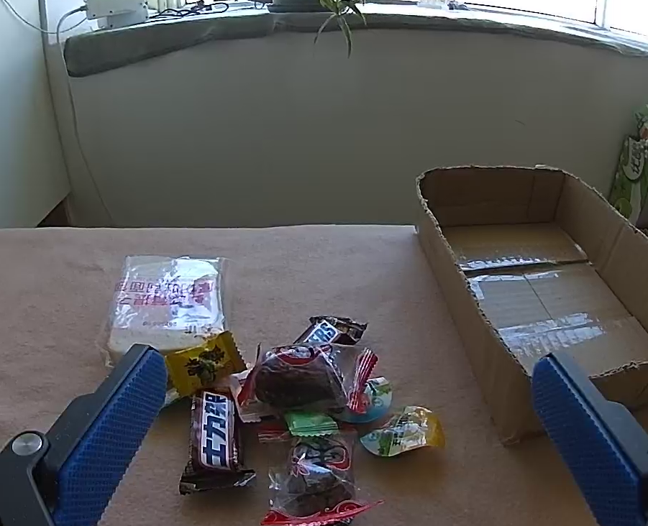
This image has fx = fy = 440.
Prompt: Estimate depth: the spot at 215,176.
Response: 0.809 m.

Prompt: I'm wondering how far the spot at 426,14 is from the spot at 16,165.
Response: 0.778 m.

Prompt: Roughly how far is the spot at 215,176 from the spot at 483,147 in the actual scene?
Response: 0.512 m.

Prompt: distance from camera to the spot at 259,52?
Response: 0.689 m.

Prompt: Length of the straight line joining the spot at 532,417 and the spot at 545,506?
Response: 0.054 m.

Prompt: How far away from the viewer does the spot at 426,14 sit?
Response: 0.660 m.

Prompt: Give me the range from the camera to the spot at 16,165.
Response: 0.646 m.

Prompt: Along the optical axis, what's the offset from the spot at 532,417 to the spot at 483,147?
Response: 0.578 m.

